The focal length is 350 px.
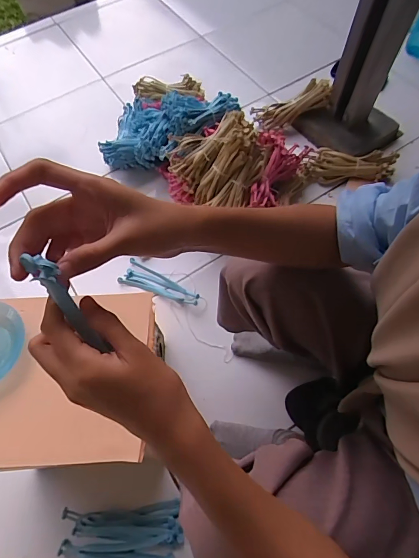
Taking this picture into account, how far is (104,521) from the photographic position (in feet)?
1.98

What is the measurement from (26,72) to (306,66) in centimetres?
105.2

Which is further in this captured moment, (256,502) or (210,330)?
(210,330)

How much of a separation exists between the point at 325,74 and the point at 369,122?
0.27m

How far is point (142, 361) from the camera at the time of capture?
241 mm

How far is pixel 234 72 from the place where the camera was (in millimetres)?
1314

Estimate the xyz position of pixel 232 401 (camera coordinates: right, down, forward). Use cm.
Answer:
(4.6, 24.9, 70.7)

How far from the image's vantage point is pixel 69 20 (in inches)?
51.52

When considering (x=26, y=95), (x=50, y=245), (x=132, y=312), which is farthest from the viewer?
(x=26, y=95)

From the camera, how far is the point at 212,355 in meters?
0.74

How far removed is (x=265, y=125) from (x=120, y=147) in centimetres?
40.7

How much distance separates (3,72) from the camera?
126.8 centimetres

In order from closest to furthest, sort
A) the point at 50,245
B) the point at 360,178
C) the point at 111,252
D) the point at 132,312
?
1. the point at 111,252
2. the point at 50,245
3. the point at 132,312
4. the point at 360,178

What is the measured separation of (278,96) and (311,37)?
1.321 ft

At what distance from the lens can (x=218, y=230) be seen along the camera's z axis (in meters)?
0.29

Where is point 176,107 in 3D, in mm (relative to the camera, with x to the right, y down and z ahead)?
(-74, -388, 789)

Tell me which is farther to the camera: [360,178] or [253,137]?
[360,178]

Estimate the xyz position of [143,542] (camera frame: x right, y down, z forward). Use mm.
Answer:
(-113, 451, 595)

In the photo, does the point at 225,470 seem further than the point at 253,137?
No

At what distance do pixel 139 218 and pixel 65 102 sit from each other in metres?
1.11

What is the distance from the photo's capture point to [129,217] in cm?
23.5

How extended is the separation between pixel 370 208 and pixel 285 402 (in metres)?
0.48

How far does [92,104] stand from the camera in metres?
1.14
